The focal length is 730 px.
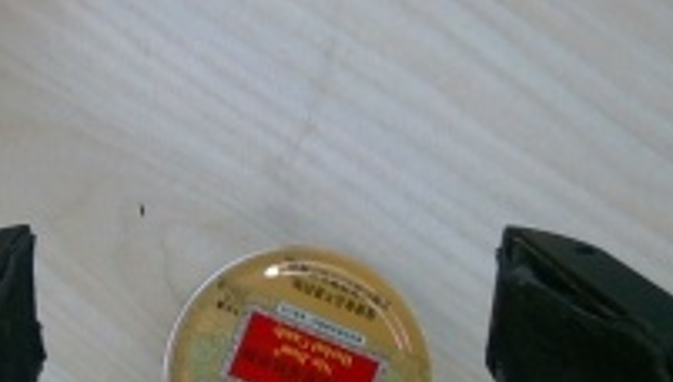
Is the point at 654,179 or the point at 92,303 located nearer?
the point at 92,303

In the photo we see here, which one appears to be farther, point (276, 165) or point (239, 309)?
point (276, 165)

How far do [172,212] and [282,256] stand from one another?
0.04m

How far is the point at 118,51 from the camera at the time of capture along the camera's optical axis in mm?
216

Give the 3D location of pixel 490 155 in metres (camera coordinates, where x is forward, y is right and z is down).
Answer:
(0.238, 0.046, -0.011)

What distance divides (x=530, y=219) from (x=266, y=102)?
0.291ft

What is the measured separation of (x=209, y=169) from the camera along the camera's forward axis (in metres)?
0.22

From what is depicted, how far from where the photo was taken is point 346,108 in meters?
0.23

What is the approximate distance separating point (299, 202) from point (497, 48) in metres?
0.08

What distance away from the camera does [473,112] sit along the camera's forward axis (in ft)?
0.79

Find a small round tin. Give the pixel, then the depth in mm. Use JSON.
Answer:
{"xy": [299, 380], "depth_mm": 188}

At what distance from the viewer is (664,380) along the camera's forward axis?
0.243 ft

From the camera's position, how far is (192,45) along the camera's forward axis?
0.727 feet

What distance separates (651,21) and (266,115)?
0.13 m

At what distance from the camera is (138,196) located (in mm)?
209

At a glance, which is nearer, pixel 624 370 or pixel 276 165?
pixel 624 370

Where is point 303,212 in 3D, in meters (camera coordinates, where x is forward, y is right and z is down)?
(0.221, -0.011, 0.007)

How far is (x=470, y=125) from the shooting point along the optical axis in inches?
9.38
